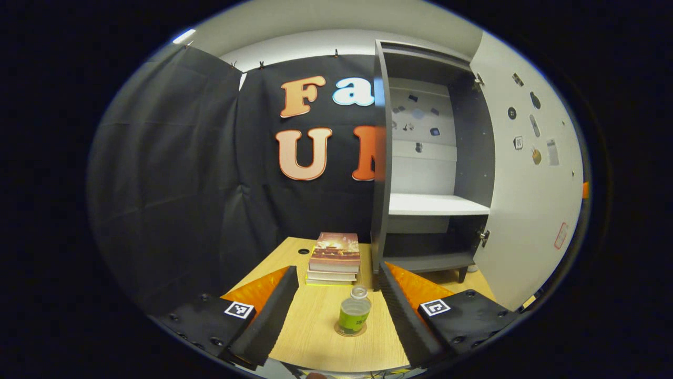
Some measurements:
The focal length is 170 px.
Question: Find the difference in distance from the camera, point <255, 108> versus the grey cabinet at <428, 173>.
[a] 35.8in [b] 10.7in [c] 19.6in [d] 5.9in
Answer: b

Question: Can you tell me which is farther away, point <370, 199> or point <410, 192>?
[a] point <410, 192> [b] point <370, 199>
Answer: b

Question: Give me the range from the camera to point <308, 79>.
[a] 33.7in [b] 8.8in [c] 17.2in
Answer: a

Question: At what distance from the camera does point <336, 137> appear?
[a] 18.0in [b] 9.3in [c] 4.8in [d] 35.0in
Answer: d

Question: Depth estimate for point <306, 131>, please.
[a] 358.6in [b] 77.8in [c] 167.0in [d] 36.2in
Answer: d

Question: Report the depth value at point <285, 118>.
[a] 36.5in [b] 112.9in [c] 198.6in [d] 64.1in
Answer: a

